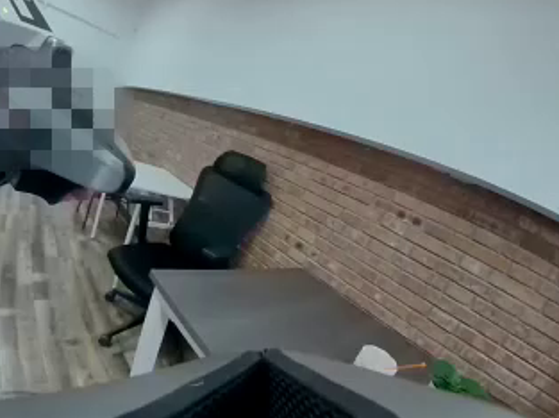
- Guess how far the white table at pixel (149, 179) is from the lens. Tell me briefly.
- The white table at pixel (149, 179) sits about 1.712 meters away.
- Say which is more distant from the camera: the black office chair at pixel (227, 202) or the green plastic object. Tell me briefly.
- Looks like the black office chair.
